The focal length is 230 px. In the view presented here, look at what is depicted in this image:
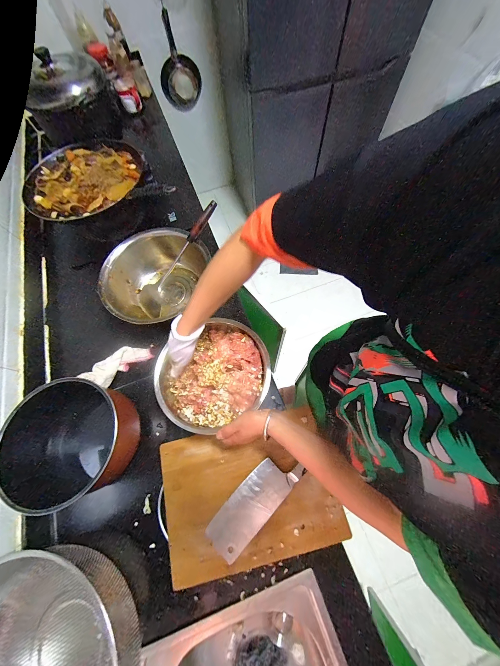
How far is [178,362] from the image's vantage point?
469 millimetres

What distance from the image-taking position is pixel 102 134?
78.3 centimetres

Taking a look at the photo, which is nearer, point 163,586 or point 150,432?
point 163,586

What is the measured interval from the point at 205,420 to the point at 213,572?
0.28 metres

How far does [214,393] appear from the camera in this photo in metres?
0.49

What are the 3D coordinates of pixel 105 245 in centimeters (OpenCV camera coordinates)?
(-50.9, -30.7, 82.2)

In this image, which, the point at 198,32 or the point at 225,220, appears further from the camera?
the point at 225,220

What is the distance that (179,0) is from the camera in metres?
1.05

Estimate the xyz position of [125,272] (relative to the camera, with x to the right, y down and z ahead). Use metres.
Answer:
(-0.361, -0.177, 0.679)

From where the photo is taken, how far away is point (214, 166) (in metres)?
1.57

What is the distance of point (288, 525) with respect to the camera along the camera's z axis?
469 mm

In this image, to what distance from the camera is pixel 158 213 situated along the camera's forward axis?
806 mm

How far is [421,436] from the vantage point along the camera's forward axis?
0.671 ft

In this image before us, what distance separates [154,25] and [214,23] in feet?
0.94

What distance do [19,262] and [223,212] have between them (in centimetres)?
135.4

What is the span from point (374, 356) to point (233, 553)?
1.564ft

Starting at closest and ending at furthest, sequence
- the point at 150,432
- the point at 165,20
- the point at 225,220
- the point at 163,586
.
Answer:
the point at 163,586 < the point at 150,432 < the point at 165,20 < the point at 225,220

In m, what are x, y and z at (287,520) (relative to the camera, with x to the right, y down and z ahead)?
(0.076, 0.379, 0.472)

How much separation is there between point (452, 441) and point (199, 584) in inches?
21.03

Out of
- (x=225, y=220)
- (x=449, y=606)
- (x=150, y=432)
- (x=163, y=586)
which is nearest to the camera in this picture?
(x=449, y=606)

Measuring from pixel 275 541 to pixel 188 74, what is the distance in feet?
6.69

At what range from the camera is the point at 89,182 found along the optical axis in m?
0.70

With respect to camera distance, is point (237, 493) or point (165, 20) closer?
point (237, 493)
